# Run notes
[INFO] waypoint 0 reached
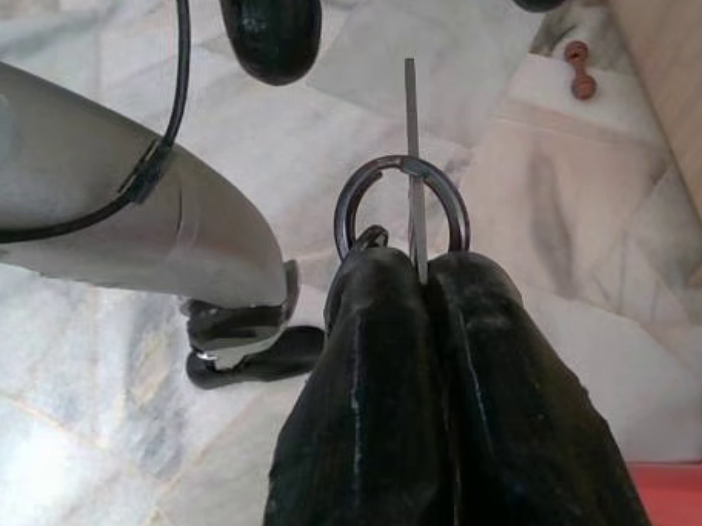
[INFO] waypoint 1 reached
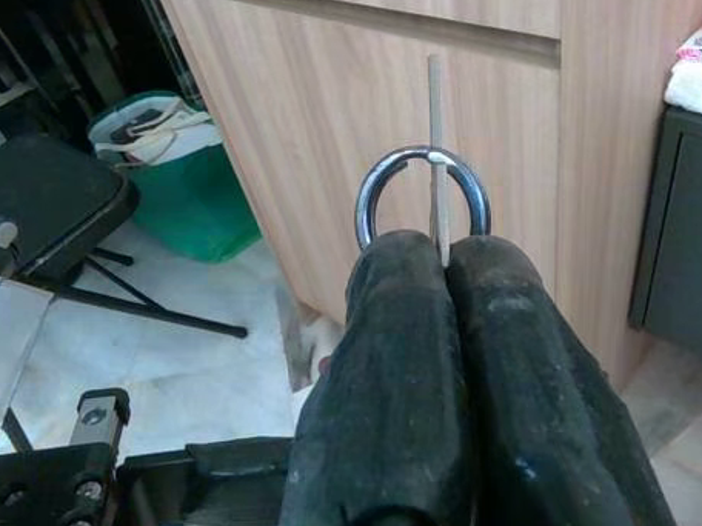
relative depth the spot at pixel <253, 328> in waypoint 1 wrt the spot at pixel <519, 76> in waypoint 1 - 803 mm
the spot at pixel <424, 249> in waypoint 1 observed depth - 86 mm
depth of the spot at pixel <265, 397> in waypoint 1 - 1152 mm
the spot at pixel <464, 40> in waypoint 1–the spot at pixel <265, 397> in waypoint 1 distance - 820 mm
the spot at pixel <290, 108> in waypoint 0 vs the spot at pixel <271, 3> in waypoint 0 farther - the spot at pixel <290, 108> in waypoint 0
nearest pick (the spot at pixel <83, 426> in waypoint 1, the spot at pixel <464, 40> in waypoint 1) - the spot at pixel <83, 426> in waypoint 1
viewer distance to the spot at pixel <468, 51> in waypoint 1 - 495 mm
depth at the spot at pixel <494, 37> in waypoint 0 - 1043 mm
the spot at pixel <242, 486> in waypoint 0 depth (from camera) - 803 mm
